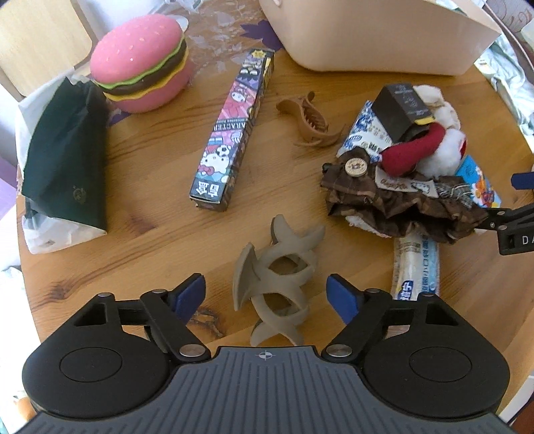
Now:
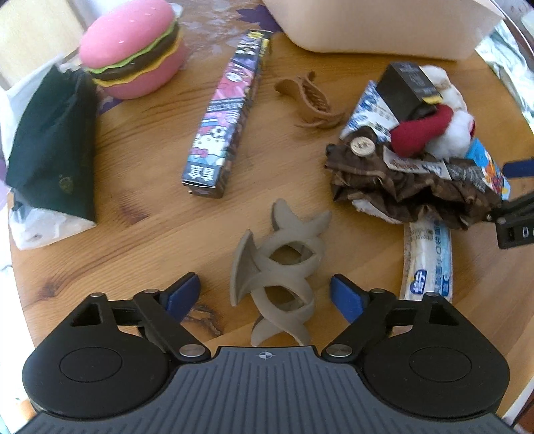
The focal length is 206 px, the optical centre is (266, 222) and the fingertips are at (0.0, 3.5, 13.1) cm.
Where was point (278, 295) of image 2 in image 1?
[275, 301]
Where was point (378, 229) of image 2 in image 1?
[369, 242]
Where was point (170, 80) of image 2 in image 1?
[177, 95]
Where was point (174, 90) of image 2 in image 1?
[180, 106]
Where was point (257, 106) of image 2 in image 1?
[260, 124]
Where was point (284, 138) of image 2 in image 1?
[284, 155]
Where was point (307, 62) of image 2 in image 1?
[307, 81]
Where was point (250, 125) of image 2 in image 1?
[253, 142]
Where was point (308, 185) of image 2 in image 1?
[305, 201]
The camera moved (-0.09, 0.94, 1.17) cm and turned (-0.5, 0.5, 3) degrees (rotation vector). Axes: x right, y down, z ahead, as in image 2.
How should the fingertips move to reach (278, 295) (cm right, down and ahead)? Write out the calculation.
In image 1: (275, 301)
Lens distortion: small
Without the rotation = (275, 301) rotated by (0.5, -0.5, -3) degrees = (277, 298)
Shift in y = 298 - 295 = 3 px, too small to triangulate
Depth by eye ≈ 12.5 cm
Right of the camera ≈ 0.7 cm
Down from the camera ≈ 4.6 cm
Offset = (right, down, depth) - fingertips = (0.7, 4.6, 12.5) - (0.0, 3.5, 13.1) = (0.7, 1.1, -0.6) cm
Would closing now pinch that exact spot? yes
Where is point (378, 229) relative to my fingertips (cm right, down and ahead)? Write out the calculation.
In image 1: (369, 242)
Lens distortion: noticeable, but triangulation still works here
Without the rotation = (369, 242) rotated by (0.5, -0.5, -3) degrees = (368, 235)
Shift in x = 368 - 378 = -10 px
Pixels from centre = 368 - 266 = 102 px
Depth = (focal length × move right - pixels from centre × move ahead) / shift = (206 × (-0.09) - 102 × 1.17) / (-10) = (-18.54 - 119.34) / (-10) = -137.88 / (-10) = 13.8 cm
Right of the camera ≈ 8.4 cm
Down from the camera ≈ 0.5 cm
Offset = (right, down, depth) - fingertips = (8.4, 0.5, 13.8) - (0.0, 3.5, 13.1) = (8.4, -3.0, 0.7) cm
Would closing now pinch that exact spot? no
